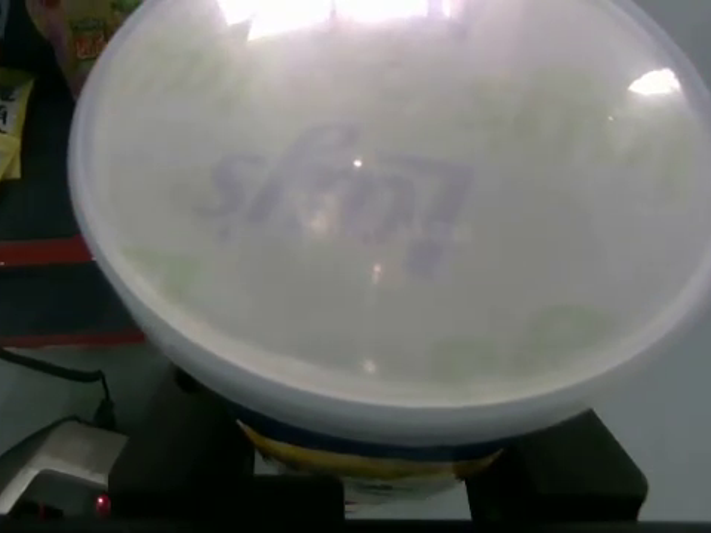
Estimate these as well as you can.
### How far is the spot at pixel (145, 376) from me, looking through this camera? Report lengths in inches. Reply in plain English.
The spot at pixel (145, 376) has a depth from the camera of 42 inches.

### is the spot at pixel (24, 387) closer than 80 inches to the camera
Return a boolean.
True

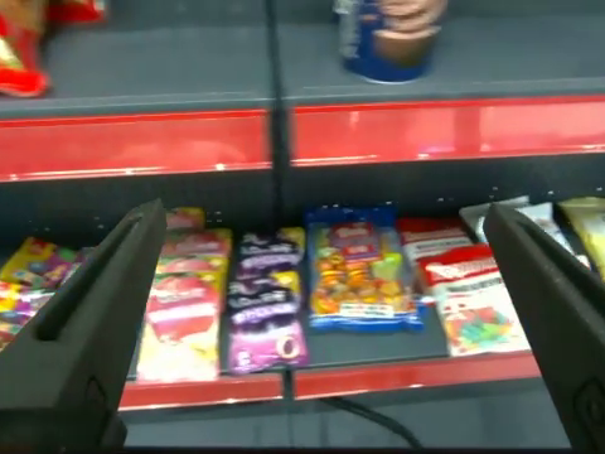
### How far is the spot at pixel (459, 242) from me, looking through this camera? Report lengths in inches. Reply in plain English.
The spot at pixel (459, 242) has a depth from the camera of 28 inches.

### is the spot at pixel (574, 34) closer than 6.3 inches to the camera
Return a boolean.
False

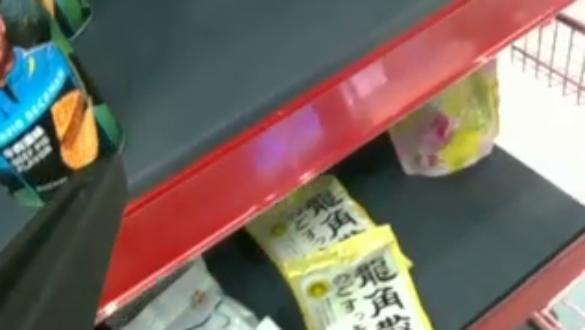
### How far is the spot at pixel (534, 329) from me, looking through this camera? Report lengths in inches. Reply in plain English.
The spot at pixel (534, 329) has a depth from the camera of 39 inches.

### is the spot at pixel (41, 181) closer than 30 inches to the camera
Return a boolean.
True

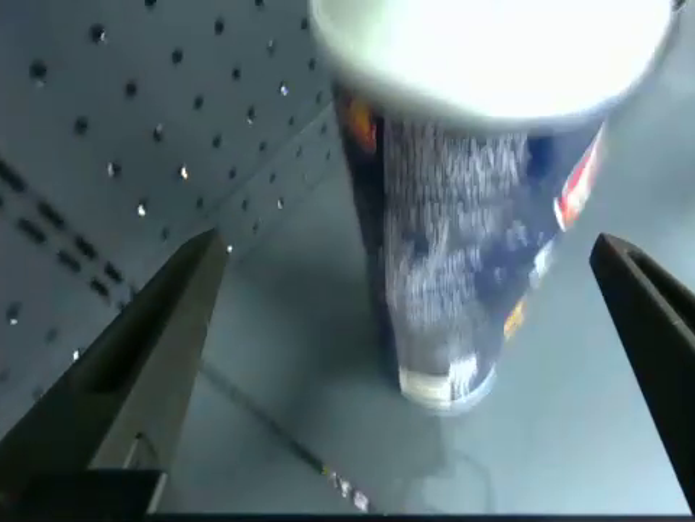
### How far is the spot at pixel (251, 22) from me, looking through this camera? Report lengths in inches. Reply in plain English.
The spot at pixel (251, 22) has a depth from the camera of 10 inches.

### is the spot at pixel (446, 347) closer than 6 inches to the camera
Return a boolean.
False

